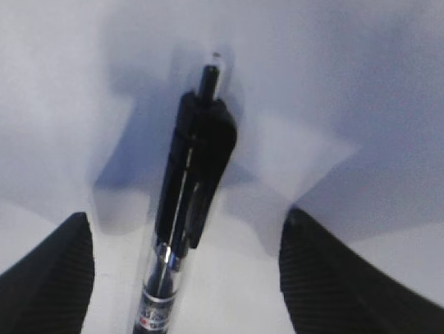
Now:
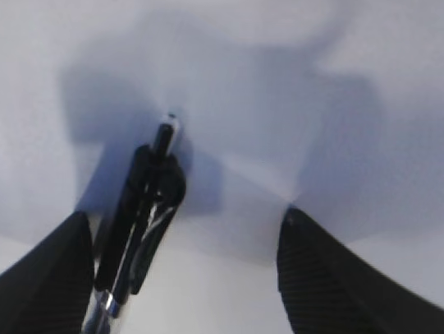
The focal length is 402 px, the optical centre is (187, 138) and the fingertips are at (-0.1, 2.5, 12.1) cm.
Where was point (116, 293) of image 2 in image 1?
[174, 246]
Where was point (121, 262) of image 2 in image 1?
[176, 215]
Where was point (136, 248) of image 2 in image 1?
[189, 200]
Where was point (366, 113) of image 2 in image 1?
out of view
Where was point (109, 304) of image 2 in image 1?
[168, 258]
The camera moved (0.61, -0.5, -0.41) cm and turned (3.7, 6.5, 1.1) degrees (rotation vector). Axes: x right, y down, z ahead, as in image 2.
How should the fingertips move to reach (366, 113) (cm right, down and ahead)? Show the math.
Same point in image 1: out of view, so can't triangulate
Depth by eye ≈ 10.3 cm
Right of the camera = (x - centre x) * depth / focal length = (366 - 187) * 10.3 / 402 = 4.6 cm
Down from the camera = (y - centre y) * depth / focal length = (113 - 138) * 10.3 / 402 = -0.6 cm
From the fingertips = (right, down, depth) - fingertips = (4.6, -0.6, 10.3) - (-0.1, 2.5, 12.1) = (4.7, -3.1, -1.8) cm
Is that point where the fingertips would close? no
